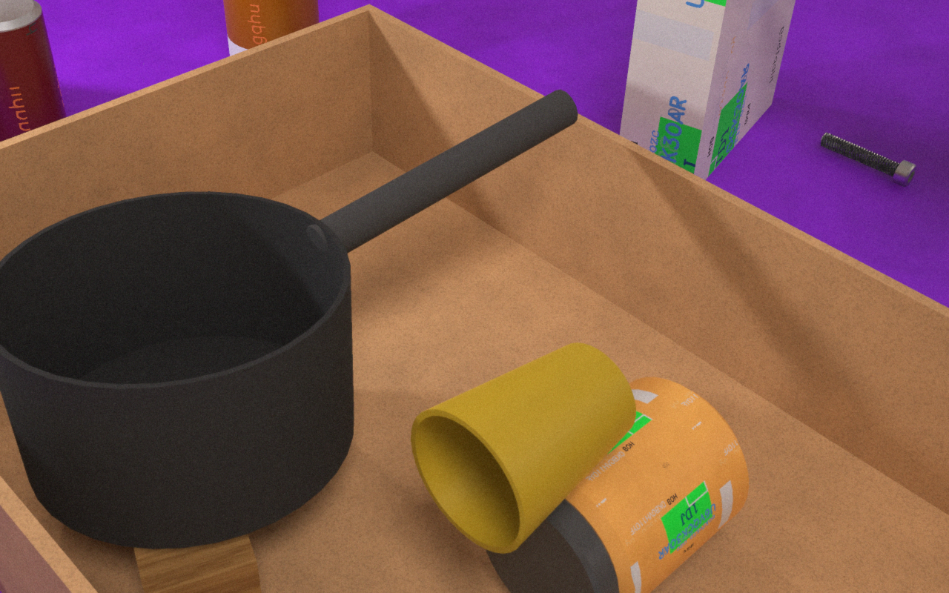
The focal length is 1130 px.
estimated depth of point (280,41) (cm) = 75.3
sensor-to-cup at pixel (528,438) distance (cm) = 45.5
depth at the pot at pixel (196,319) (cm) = 64.0
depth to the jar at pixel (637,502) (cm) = 50.9
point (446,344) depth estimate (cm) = 70.2
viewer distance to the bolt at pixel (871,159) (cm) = 86.5
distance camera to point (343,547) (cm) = 58.0
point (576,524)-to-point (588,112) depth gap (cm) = 43.2
